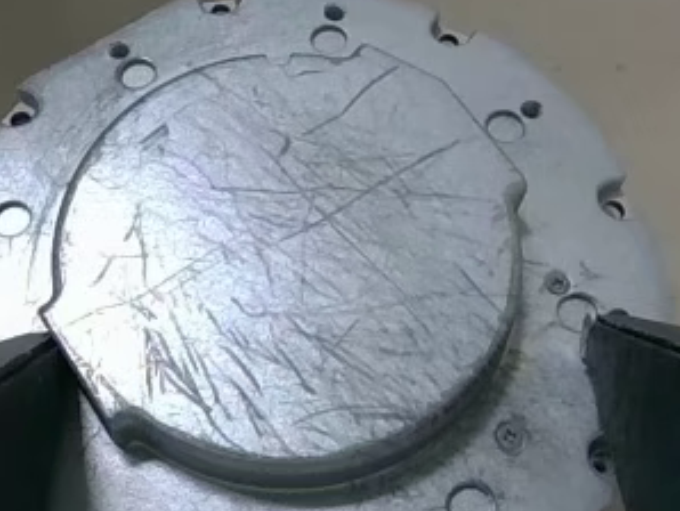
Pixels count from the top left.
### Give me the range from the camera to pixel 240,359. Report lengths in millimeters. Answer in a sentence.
The distance from the camera to pixel 240,359 is 93 mm.

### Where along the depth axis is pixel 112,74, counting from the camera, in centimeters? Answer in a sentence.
From the viewpoint of this photo, pixel 112,74 is 11.4 cm away.

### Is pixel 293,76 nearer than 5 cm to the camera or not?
No.

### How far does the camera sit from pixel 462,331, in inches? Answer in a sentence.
The camera is separated from pixel 462,331 by 3.8 in.

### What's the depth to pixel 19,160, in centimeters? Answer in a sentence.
Looking through the camera, pixel 19,160 is about 10.8 cm away.

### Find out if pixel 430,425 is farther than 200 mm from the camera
No.

